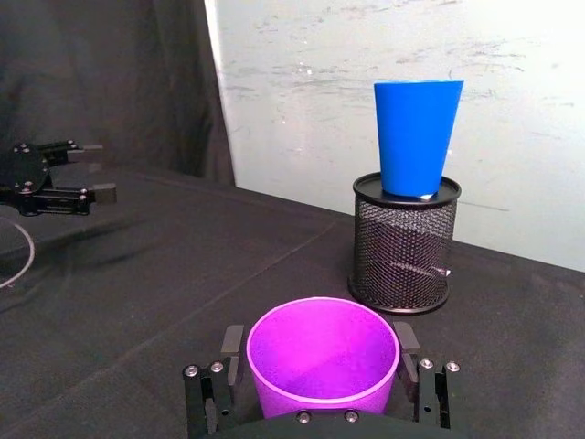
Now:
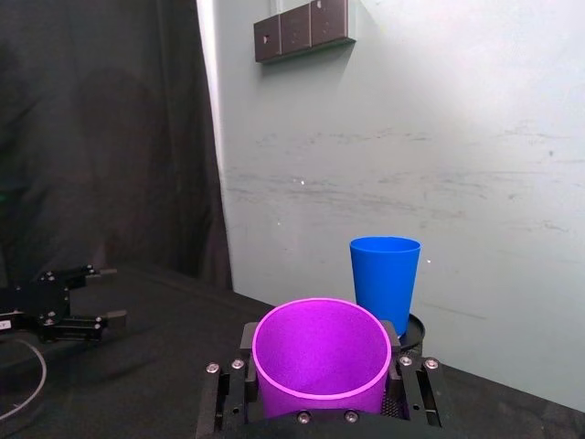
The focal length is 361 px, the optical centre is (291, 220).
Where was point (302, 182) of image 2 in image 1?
[308, 71]
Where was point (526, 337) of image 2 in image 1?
[550, 226]
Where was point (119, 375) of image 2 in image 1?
[118, 259]
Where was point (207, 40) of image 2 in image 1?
out of view
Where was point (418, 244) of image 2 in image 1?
[462, 81]
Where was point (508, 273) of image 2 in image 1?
[539, 157]
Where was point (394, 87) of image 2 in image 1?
out of view
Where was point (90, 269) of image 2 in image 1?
[71, 144]
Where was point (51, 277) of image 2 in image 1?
[26, 149]
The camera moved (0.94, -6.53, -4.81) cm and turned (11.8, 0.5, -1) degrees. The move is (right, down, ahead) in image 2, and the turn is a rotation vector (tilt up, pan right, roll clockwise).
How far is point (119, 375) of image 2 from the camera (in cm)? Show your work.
In image 1: (118, 259)
Lens distortion: small
Without the rotation = (118, 259) rotated by (-11.8, -0.5, 1) degrees = (105, 334)
Disparity in y = 334 - 375 = -41 px
Pixels from centre = 334 - 220 = 114 px
Depth = (focal length * move down - pixels from centre * move ahead) / disparity = (361 * (-6.53) - 114 * (-4.81)) / (-41) = (-2357.33 - (-548.34)) / (-41) = -1808.99 / (-41) = 44.1 cm
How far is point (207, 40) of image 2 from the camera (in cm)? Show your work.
In image 1: out of view, so can't triangulate
Depth by eye ≈ 98.8 cm
